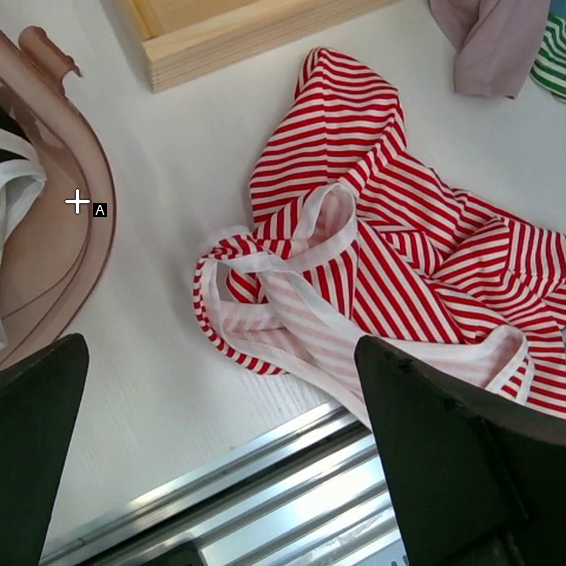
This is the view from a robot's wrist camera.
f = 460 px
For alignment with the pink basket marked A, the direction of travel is left.
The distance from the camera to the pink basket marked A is 35.6 centimeters.
